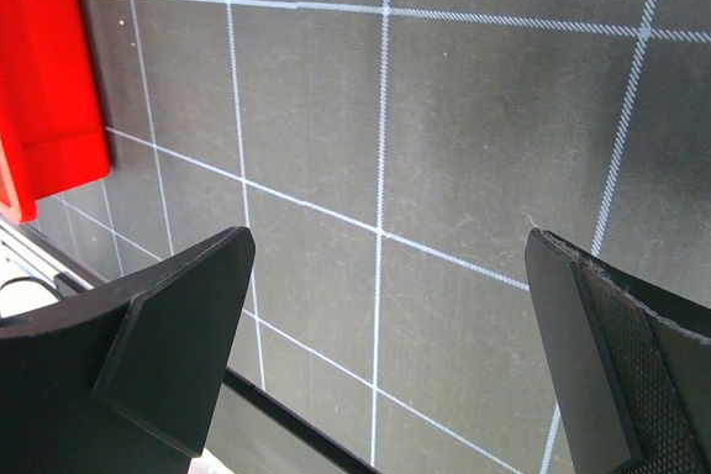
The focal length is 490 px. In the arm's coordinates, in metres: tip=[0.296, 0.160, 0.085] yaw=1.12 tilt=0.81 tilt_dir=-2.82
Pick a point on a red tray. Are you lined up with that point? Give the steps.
Red tray: at (52, 137)
Spot straight below the gripper: (490, 180)
Error right in the image ≈ -0.339 m
Error up in the image ≈ -0.023 m, ignoring height (the point only appears above the landing spot because of the viewpoint)
Image right, in the arm's axes = (cos(yaw), sin(yaw)) = (cos(1.12), sin(1.12)) = (0.436, 0.900)
Image up, in the arm's axes = (-sin(yaw), cos(yaw)) = (-0.900, 0.436)
Move = error right * image right + error up * image up = -0.339 * (0.436, 0.900) + (-0.023) * (-0.900, 0.436) = (-0.127, -0.315) m
New position = tip + move = (0.296, 0.160) + (-0.127, -0.315) = (0.169, -0.155) m
Distance to move = sqrt((-0.127)^2 + (-0.315)^2) = 0.340 m
Lined up (within 0.02 m)? 0.340 >= 0.02, so no
